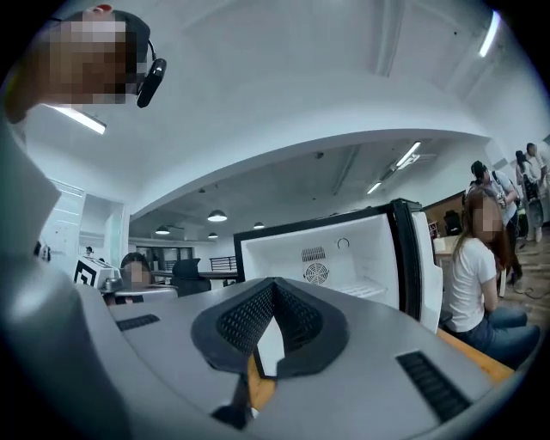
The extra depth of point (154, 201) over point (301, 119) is 1.6 feet.
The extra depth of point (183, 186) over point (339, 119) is 1.4 feet.
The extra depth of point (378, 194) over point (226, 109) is 9.9 feet.
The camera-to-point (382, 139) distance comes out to 3.7 feet.
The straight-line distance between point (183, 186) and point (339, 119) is 7.0 feet.
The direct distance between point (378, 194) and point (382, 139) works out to 15.4 feet.
